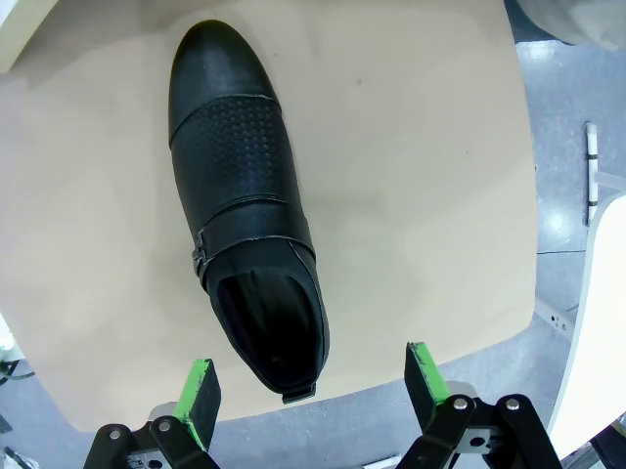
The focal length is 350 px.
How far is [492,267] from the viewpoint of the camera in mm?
326

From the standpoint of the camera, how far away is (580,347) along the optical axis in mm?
390

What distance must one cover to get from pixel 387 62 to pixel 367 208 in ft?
0.41

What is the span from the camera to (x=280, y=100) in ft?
0.85

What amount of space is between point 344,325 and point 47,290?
0.998 feet

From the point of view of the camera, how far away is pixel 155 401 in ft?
1.11

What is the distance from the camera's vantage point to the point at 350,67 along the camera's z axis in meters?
0.26

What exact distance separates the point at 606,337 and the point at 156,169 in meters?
0.63

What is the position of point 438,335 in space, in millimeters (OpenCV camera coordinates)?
(132, 96, 344)

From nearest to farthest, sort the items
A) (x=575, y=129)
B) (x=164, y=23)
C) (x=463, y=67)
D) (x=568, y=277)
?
(x=164, y=23) < (x=463, y=67) < (x=575, y=129) < (x=568, y=277)

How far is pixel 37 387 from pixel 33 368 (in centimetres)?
159.7

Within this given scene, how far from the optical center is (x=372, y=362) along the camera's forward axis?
345 millimetres

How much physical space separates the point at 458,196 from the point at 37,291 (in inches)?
16.76

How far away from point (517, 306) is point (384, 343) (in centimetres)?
16.1

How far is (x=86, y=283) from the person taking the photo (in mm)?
291

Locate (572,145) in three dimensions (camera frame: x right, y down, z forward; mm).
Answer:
(1127, -423, 1197)

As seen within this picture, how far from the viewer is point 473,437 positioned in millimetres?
85

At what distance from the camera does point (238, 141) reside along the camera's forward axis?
8.26 inches

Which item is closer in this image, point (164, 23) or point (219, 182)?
point (219, 182)

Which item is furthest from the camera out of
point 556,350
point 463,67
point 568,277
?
point 556,350

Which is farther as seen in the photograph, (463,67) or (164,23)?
(463,67)

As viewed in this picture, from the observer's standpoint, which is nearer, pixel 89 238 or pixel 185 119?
pixel 185 119

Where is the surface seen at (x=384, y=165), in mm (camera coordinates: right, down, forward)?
(60, -64, 284)
